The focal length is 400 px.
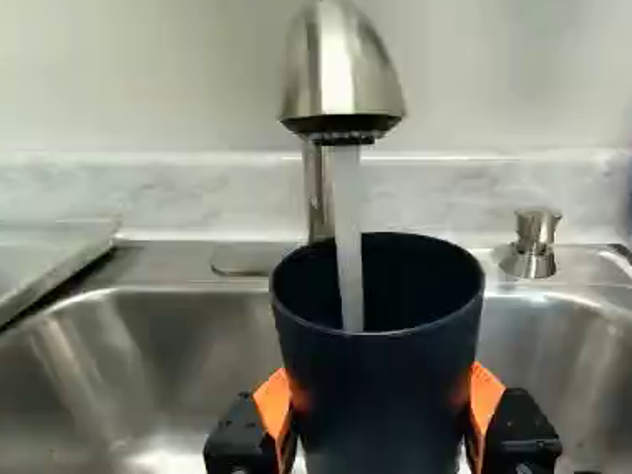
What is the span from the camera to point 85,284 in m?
0.427

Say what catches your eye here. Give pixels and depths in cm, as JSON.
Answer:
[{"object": "cup", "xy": [387, 440], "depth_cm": 11.6}, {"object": "running faucet", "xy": [340, 65], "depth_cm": 15.8}]

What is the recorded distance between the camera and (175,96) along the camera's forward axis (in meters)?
0.491

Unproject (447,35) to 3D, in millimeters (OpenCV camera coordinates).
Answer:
(131, -197, 413)

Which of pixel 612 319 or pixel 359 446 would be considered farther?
pixel 612 319

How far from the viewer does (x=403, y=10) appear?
414 millimetres

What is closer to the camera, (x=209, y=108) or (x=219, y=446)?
(x=219, y=446)

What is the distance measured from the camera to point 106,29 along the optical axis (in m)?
0.478

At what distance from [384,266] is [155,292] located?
0.983 ft

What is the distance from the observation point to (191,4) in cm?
45.2

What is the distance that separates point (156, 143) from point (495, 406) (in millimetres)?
486

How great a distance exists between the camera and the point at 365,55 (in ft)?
0.520

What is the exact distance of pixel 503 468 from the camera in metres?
0.107

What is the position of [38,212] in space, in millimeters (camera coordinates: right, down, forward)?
(-337, -24, 552)

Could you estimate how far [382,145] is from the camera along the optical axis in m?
0.461

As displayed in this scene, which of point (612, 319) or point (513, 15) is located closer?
point (612, 319)

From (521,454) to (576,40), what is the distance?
430 mm

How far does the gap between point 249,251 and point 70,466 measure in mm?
272
